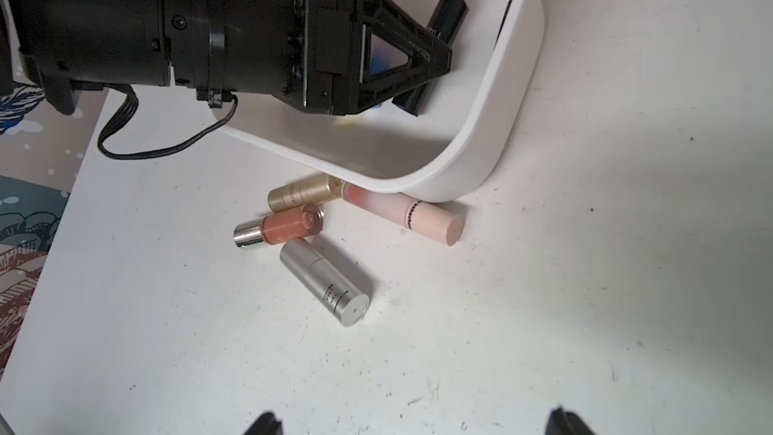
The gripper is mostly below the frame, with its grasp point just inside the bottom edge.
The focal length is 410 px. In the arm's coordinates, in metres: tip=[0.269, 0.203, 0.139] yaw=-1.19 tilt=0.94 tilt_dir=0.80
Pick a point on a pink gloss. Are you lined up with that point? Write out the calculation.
Pink gloss: at (406, 212)
Where the gripper would land if lowered straight down: (543, 398)
Offset right in the image ≈ -0.070 m
Offset up in the image ≈ 0.098 m
Image right, in the arm's axes = (cos(yaw), sin(yaw)) = (cos(-1.19), sin(-1.19)) = (0.372, -0.928)
Image up, in the arm's axes = (-sin(yaw), cos(yaw)) = (0.928, 0.372)
Move = offset right × image right + offset up × image up = -0.070 × (0.372, -0.928) + 0.098 × (0.928, 0.372) = (0.065, 0.101) m
Goal = tip + move = (0.269, 0.203) + (0.065, 0.101) = (0.334, 0.304) m
Length of the move = √(0.065² + 0.101²) = 0.120 m
Lined up (within 0.02 m)? 0.120 ≥ 0.02, so no
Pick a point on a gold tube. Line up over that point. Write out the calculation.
Gold tube: at (302, 193)
Where the gripper would land if lowered straight down: (543, 398)
Offset right in the image ≈ -0.159 m
Offset up in the image ≈ 0.126 m
Image right, in the arm's axes = (cos(yaw), sin(yaw)) = (cos(-1.19), sin(-1.19)) = (0.372, -0.928)
Image up, in the arm's axes = (-sin(yaw), cos(yaw)) = (0.928, 0.372)
Move = offset right × image right + offset up × image up = -0.159 × (0.372, -0.928) + 0.126 × (0.928, 0.372) = (0.058, 0.194) m
Goal = tip + move = (0.269, 0.203) + (0.058, 0.194) = (0.327, 0.397) m
Length of the move = √(0.058² + 0.194²) = 0.202 m
Lined up to begin with (within 0.02 m)? 0.202 ≥ 0.02, so no
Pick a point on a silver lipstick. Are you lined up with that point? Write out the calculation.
Silver lipstick: at (327, 285)
Where the gripper would land if lowered straight down: (543, 398)
Offset right in the image ≈ -0.126 m
Offset up in the image ≈ 0.060 m
Image right, in the arm's axes = (cos(yaw), sin(yaw)) = (cos(-1.19), sin(-1.19)) = (0.372, -0.928)
Image up, in the arm's axes = (-sin(yaw), cos(yaw)) = (0.928, 0.372)
Move = offset right × image right + offset up × image up = -0.126 × (0.372, -0.928) + 0.060 × (0.928, 0.372) = (0.009, 0.139) m
Goal = tip + move = (0.269, 0.203) + (0.009, 0.139) = (0.278, 0.342) m
Length of the move = √(0.009² + 0.139²) = 0.139 m
Lined up (within 0.02 m)? 0.139 ≥ 0.02, so no
